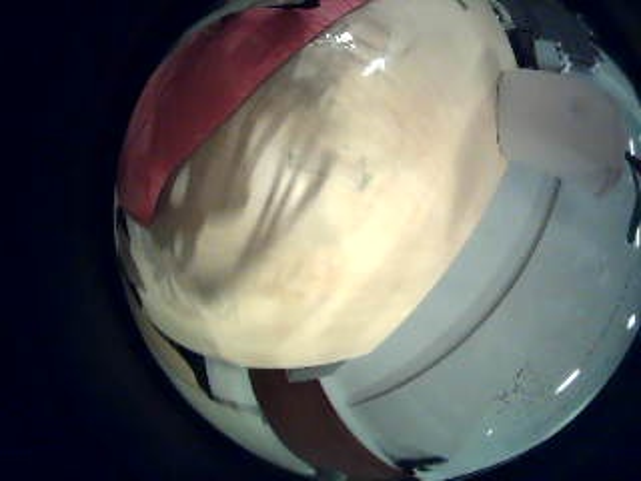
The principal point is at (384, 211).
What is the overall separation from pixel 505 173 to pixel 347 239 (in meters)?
0.827

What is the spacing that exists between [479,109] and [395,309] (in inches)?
12.80

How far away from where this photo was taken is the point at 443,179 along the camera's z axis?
15.3 centimetres

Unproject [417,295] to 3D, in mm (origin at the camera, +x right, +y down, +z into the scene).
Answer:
(62, 158, 258)

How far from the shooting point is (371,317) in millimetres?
201

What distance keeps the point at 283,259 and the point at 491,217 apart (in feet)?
2.505

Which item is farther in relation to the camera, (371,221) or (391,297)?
(391,297)

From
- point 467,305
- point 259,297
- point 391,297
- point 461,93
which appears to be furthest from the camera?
point 467,305

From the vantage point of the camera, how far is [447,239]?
0.723 ft

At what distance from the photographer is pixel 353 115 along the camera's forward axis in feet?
0.261

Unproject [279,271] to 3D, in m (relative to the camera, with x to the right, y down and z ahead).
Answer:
(-0.079, 0.045, 0.093)

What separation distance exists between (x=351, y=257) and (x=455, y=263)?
663mm

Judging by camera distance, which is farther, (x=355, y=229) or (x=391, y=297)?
(x=391, y=297)

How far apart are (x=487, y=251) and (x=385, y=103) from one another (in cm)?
70.9

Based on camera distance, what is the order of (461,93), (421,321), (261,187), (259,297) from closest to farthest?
1. (261,187)
2. (259,297)
3. (461,93)
4. (421,321)

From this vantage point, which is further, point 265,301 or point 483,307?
point 483,307

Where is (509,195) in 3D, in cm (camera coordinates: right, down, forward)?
(58.5, -7.7, 57.1)

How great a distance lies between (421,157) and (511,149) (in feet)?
0.628

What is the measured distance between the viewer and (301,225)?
0.297 ft

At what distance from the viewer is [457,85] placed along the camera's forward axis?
0.358 feet

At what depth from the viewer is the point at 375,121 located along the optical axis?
89mm

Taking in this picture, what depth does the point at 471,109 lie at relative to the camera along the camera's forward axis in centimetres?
13.3

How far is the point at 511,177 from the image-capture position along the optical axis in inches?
22.91
